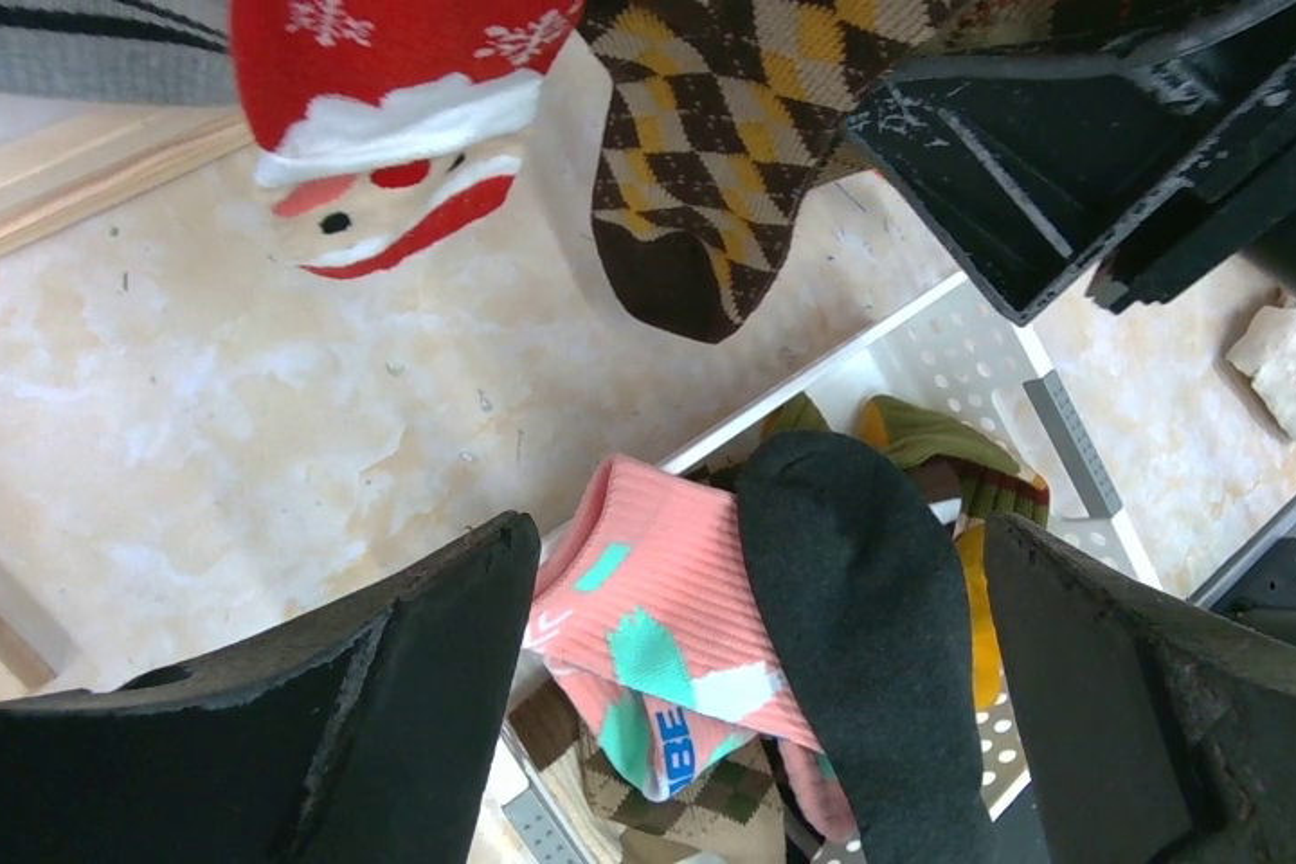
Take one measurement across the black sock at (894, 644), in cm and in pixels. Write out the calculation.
Real size ≈ 7.7 cm
Opposite edges: (788, 680), (967, 620)
Apparent size = √((967 − 788)² + (680 − 620)²) = 189 px
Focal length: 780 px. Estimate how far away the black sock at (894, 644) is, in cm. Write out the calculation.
Distance from the camera = focal length × real size ÷ apparent size = 780 × 7.7 ÷ 189 = 31.8 cm
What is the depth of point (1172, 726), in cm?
8.1
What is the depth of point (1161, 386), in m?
0.531
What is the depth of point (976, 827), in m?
0.306
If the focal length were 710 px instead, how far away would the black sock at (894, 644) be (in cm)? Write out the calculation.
Distance from the camera = focal length × real size ÷ apparent size = 710 × 7.7 ÷ 189 = 28.9 cm
